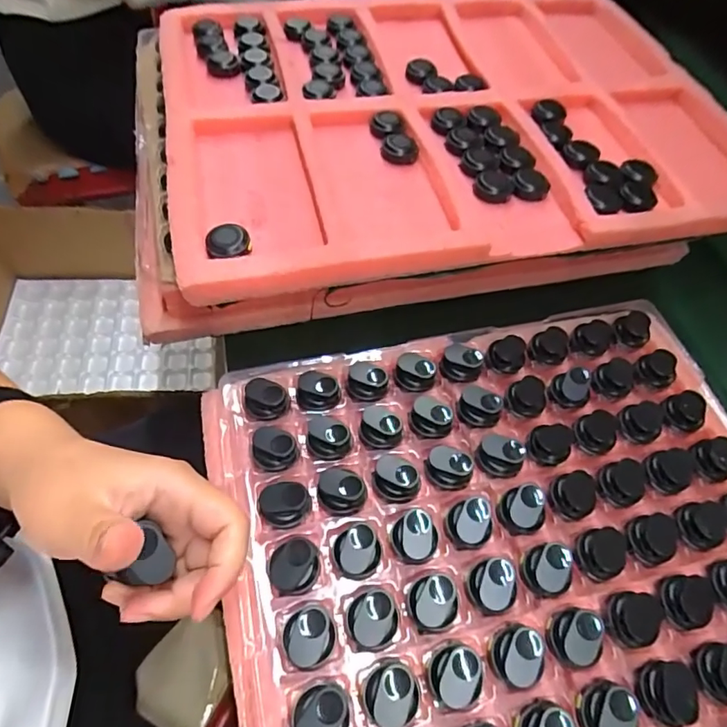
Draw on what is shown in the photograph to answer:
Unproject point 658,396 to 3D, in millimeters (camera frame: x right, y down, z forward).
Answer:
(223, 25, 370)

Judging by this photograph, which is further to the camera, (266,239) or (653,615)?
(266,239)

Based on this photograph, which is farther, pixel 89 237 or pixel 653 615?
pixel 89 237

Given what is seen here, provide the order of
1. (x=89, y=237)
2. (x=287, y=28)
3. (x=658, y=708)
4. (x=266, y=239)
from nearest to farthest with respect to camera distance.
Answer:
1. (x=658, y=708)
2. (x=266, y=239)
3. (x=287, y=28)
4. (x=89, y=237)

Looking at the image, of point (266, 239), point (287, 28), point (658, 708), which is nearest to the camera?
point (658, 708)

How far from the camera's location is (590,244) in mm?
369

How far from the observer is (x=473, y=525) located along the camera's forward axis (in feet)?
0.970

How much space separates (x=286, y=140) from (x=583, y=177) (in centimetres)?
24.7

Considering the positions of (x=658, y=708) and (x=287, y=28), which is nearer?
(x=658, y=708)

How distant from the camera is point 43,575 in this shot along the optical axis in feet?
1.112

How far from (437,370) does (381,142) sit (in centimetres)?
20.0

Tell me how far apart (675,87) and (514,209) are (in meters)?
0.237

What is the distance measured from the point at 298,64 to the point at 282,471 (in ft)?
1.259

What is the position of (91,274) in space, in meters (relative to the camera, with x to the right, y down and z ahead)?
(-0.504, -0.163, 0.923)

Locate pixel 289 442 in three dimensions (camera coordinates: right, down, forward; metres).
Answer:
(-0.048, 0.051, 0.318)

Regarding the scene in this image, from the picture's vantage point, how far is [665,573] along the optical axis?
301 mm

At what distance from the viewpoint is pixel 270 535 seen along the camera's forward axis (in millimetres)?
291

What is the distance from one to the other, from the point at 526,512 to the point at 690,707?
12.2 cm

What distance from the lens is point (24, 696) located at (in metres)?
0.283

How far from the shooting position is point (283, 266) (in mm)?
322

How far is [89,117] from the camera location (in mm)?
824

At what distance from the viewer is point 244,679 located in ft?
0.841

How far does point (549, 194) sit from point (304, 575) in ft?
1.102
